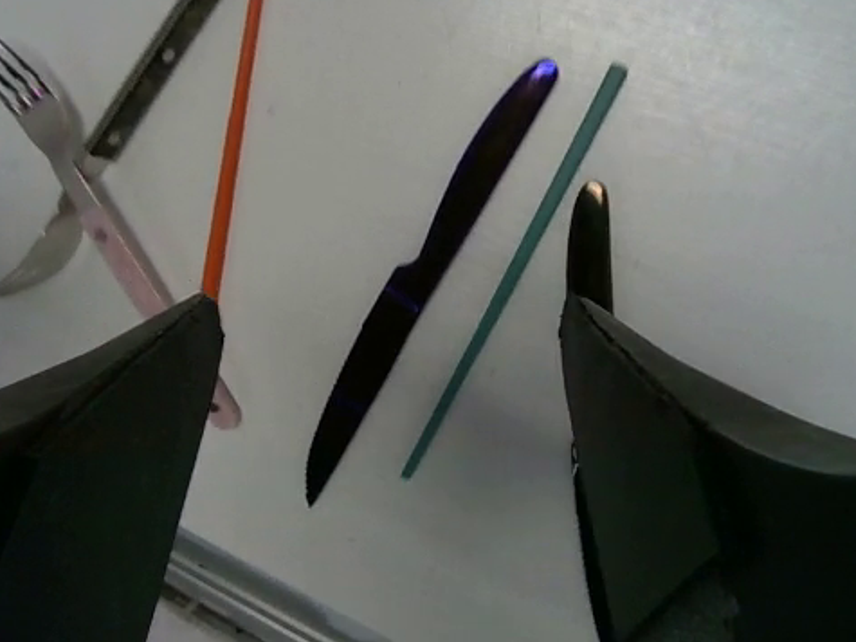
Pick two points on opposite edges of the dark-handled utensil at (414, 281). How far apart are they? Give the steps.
True size ≈ 20.1 cm
Edges: (307, 469), (541, 59)
Size in the image = √((541 − 307)² + (469 − 59)²) = 472 px
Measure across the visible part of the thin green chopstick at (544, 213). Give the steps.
True size ≈ 18.9 cm
Edges: (408, 478), (621, 65)
Size in the image = √((621 − 408)² + (478 − 65)²) = 465 px
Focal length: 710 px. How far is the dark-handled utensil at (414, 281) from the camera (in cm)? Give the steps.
Depth = focal length × true size ÷ size in the image = 710 × 20.1 ÷ 472 = 30.2 cm
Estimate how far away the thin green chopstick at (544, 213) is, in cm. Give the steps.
Depth = focal length × true size ÷ size in the image = 710 × 18.9 ÷ 465 = 28.9 cm
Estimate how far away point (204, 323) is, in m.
0.138
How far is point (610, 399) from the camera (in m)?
0.113
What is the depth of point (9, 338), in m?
0.353
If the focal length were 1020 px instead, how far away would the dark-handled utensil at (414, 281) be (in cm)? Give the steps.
Depth = focal length × true size ÷ size in the image = 1020 × 20.1 ÷ 472 = 43.4 cm
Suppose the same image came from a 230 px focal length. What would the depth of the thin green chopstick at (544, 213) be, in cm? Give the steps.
Depth = focal length × true size ÷ size in the image = 230 × 18.9 ÷ 465 = 9.3 cm
